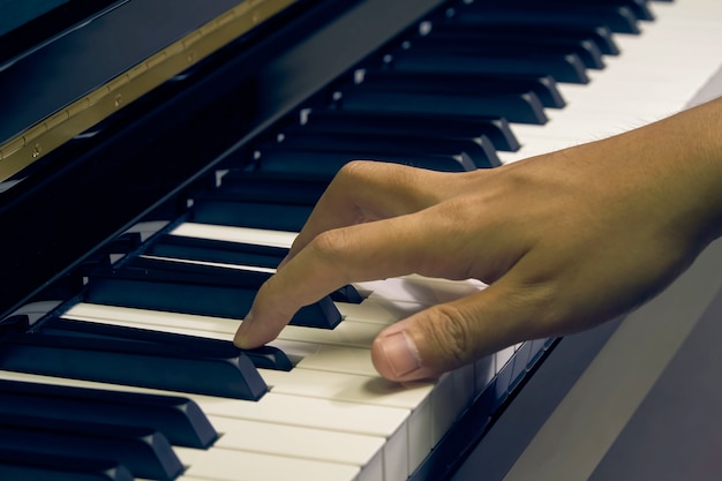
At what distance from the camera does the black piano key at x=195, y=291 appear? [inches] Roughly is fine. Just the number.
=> 23
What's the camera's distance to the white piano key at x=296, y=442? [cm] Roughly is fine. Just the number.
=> 52
